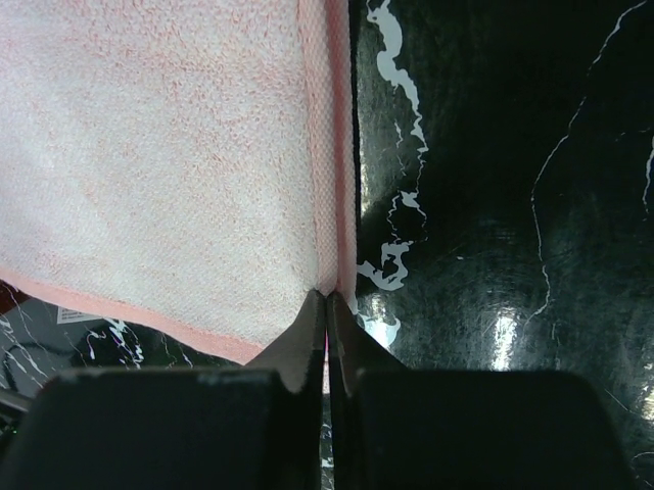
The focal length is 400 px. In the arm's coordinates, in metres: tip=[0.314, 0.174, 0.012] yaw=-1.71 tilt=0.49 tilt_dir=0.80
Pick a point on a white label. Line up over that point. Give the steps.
White label: pixel (64, 319)
Where the gripper would land: (326, 301)
Offset right in the image ≈ -0.197 m
Offset up in the image ≈ -0.086 m
Image right, in the arm's axes = (cos(yaw), sin(yaw)) = (cos(-1.71), sin(-1.71)) = (-0.139, -0.990)
Image up, in the arm's axes = (-sin(yaw), cos(yaw)) = (0.990, -0.139)
Move = offset right * image right + offset up * image up = -0.197 * (-0.139, -0.990) + (-0.086) * (0.990, -0.139) = (-0.058, 0.207) m
Goal = tip + move = (0.314, 0.174) + (-0.058, 0.207) = (0.256, 0.381) m
Length of the move = sqrt((-0.058)^2 + 0.207^2) = 0.215 m
Lined up already (within 0.02 m)? 0.215 >= 0.02, so no
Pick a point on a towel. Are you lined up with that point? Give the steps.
Towel: pixel (178, 167)
Where the gripper would land: (326, 301)
Offset right in the image ≈ -0.053 m
Offset up in the image ≈ 0.047 m
Image right, in the arm's axes = (cos(yaw), sin(yaw)) = (cos(-1.71), sin(-1.71)) = (-0.139, -0.990)
Image up, in the arm's axes = (-sin(yaw), cos(yaw)) = (0.990, -0.139)
Move = offset right * image right + offset up * image up = -0.053 * (-0.139, -0.990) + 0.047 * (0.990, -0.139) = (0.054, 0.046) m
Goal = tip + move = (0.314, 0.174) + (0.054, 0.046) = (0.368, 0.220) m
Length of the move = sqrt(0.054^2 + 0.046^2) = 0.071 m
Lined up (within 0.02 m)? 0.071 >= 0.02, so no
